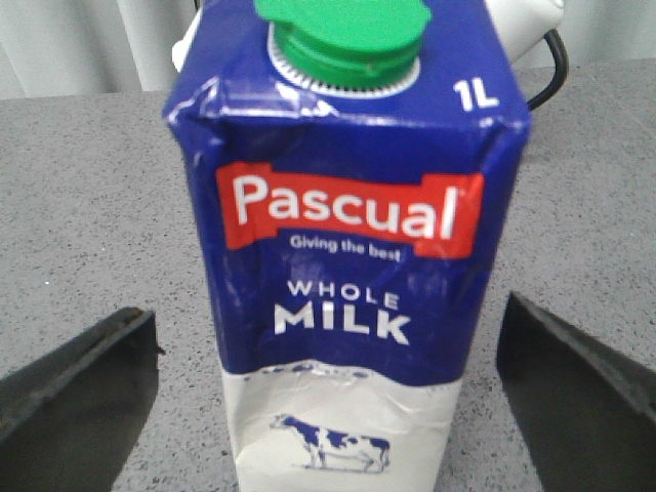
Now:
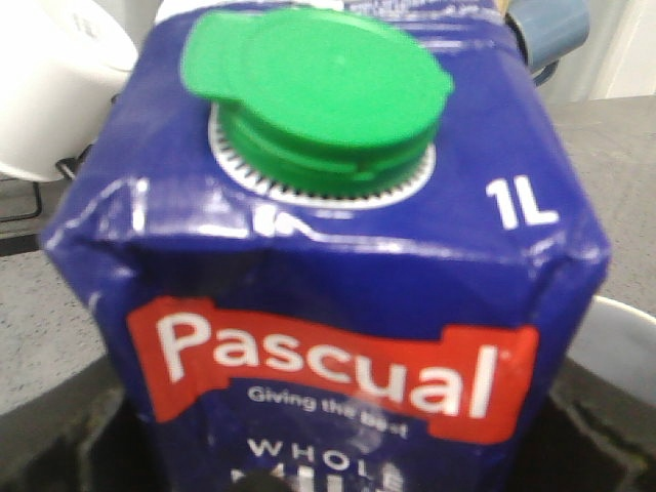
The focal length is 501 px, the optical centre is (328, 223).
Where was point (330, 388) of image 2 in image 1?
moved
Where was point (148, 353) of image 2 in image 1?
moved
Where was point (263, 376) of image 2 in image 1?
moved
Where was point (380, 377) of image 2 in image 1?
moved
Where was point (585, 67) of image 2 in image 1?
out of view
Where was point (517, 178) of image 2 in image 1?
moved
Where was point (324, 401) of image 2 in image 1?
moved
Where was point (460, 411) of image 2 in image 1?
moved
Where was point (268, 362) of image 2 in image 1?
moved
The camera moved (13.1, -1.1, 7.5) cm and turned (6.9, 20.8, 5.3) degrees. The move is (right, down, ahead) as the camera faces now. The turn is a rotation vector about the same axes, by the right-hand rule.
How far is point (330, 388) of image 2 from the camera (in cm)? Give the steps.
Same point in image 1: it moved, so can't triangulate
Depth by eye ≈ 6.8 cm
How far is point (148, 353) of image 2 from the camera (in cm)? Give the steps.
Same point in image 1: it moved, so can't triangulate
Depth by eye ≈ 6.5 cm
